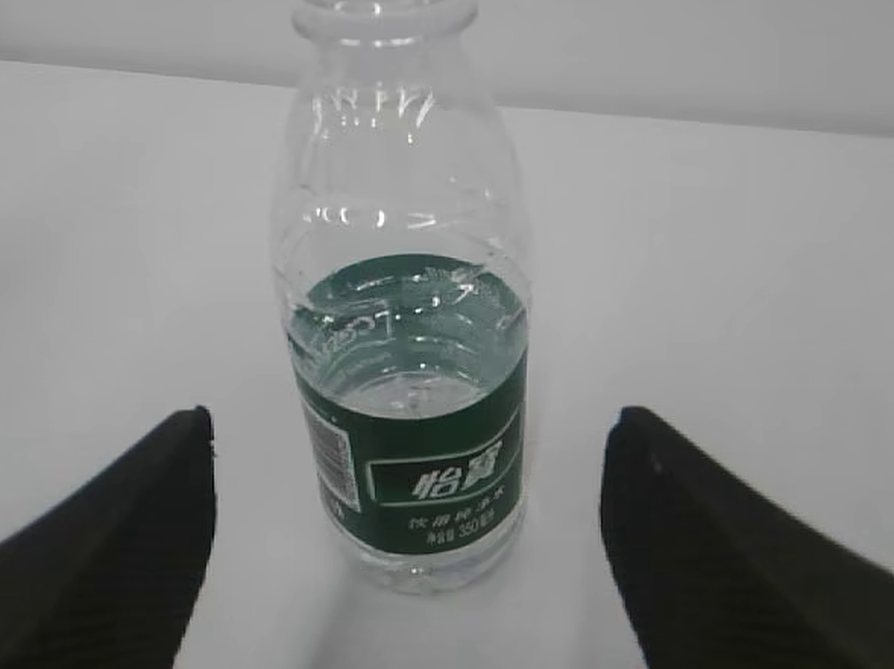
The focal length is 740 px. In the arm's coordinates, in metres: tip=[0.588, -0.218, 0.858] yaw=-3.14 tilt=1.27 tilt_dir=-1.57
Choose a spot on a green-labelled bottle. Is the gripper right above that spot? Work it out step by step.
Green-labelled bottle: at (412, 458)
Spot straight below the gripper: below the image
Gap right in the image ≈ 0.002 m
Gap up in the image ≈ 0.027 m
Image right, in the arm's axes = (cos(yaw), sin(yaw)) = (cos(-3.14), sin(-3.14)) = (-1.000, -0.002)
Image up, in the arm's axes = (-sin(yaw), cos(yaw)) = (0.002, -1.000)
Move = gap right × image right + gap up × image up = 0.002 × (-1.000, -0.002) + 0.027 × (0.002, -1.000) = (-0.002, -0.027) m
Target = tip + move = (0.588, -0.218) + (-0.002, -0.027) = (0.586, -0.245) m
Length of the move = √((-0.002)² + (-0.027)²) = 0.027 m
Lined up (within 0.02 m)? 0.027 ≥ 0.02, so no
